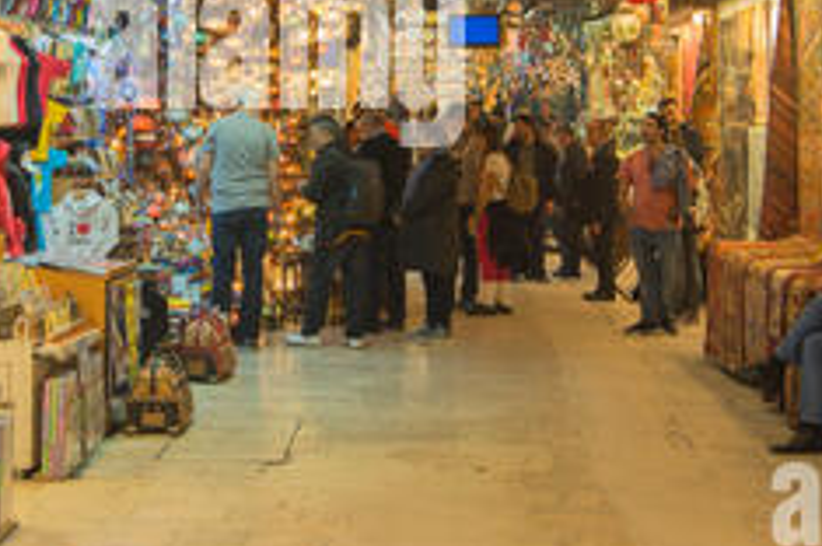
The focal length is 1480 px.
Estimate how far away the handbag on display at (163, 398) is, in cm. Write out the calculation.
Opposite edges: (160, 352), (160, 434)
Real size ~ 33.8 cm
Size in the image = 434 - 352 = 82 px
Distance = focal length * real size / size in the image = 1480 * 33.8 / 82 = 610.0 cm
